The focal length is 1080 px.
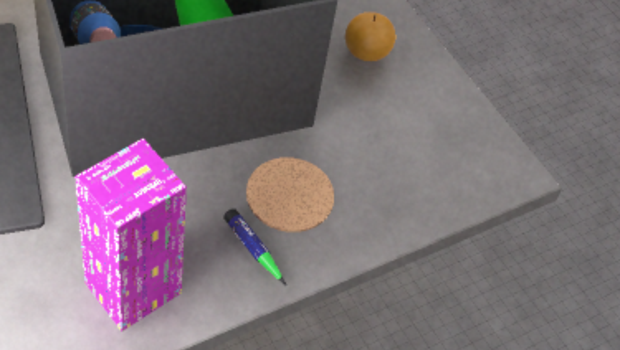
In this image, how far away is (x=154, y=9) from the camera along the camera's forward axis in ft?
4.41

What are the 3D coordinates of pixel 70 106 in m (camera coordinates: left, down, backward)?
(0.256, -0.073, -1.135)

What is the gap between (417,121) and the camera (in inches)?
53.11

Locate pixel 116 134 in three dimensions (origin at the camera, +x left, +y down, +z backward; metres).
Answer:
(0.218, -0.045, -1.203)

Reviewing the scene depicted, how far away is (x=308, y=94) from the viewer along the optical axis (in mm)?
1268

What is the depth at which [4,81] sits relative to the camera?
1.29 metres

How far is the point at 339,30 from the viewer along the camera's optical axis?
1.42 metres

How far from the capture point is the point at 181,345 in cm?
113.5

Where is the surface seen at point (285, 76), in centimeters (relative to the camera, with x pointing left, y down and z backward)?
(2.8, -11.2, -122.4)

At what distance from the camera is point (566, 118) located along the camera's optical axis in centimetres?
218.8

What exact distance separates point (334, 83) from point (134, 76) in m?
0.32

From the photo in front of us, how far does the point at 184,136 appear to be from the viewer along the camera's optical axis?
125.0 cm

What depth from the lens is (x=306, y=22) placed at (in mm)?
1159
